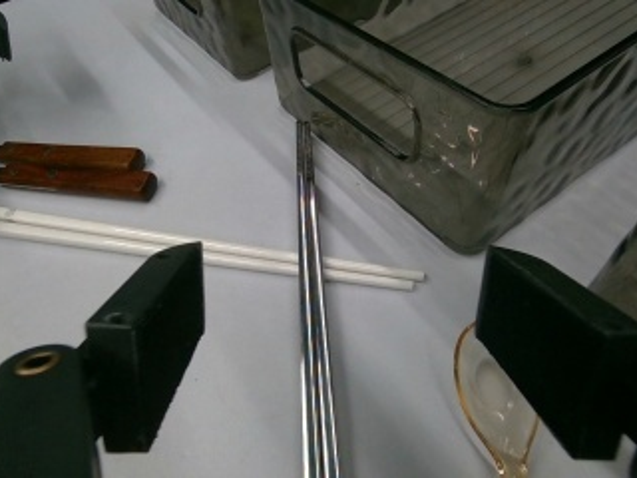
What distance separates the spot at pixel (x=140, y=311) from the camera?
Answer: 69 millimetres.
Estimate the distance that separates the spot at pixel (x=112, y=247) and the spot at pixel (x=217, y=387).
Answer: 93 millimetres.
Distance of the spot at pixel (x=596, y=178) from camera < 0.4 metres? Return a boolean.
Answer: True
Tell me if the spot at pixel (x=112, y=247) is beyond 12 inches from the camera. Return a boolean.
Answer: False
